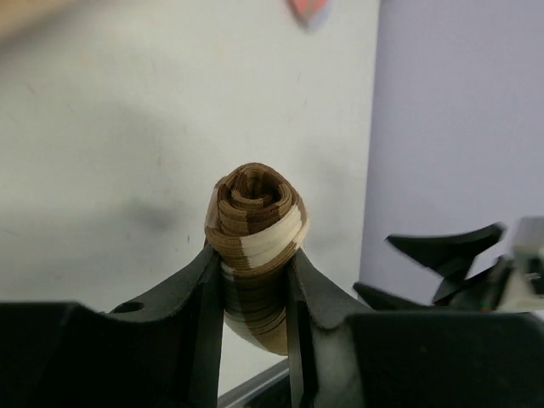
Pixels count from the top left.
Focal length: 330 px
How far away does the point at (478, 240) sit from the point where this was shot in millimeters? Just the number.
326
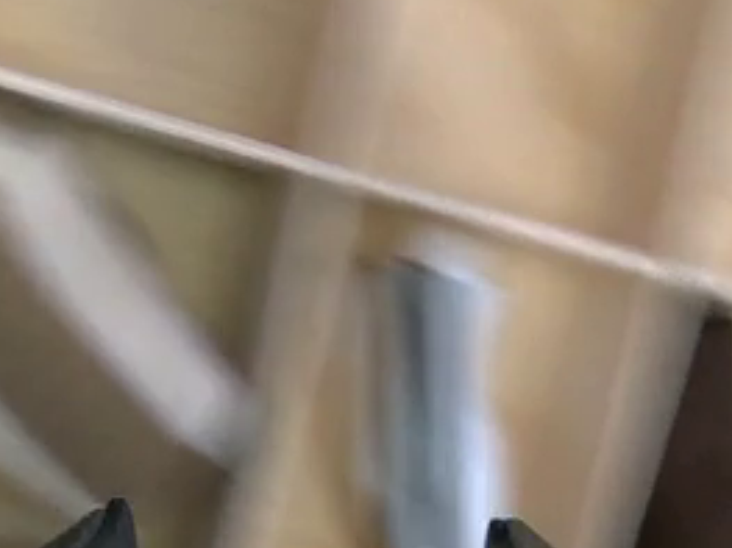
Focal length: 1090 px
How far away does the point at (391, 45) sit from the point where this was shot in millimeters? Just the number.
293
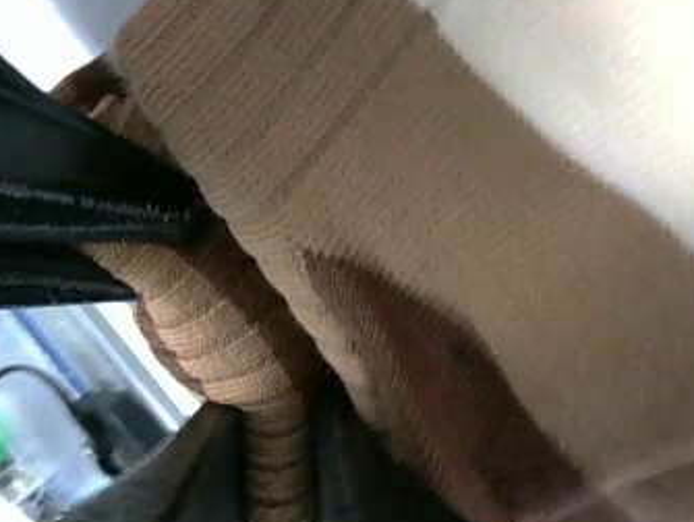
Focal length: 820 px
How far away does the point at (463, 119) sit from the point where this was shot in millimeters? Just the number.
83
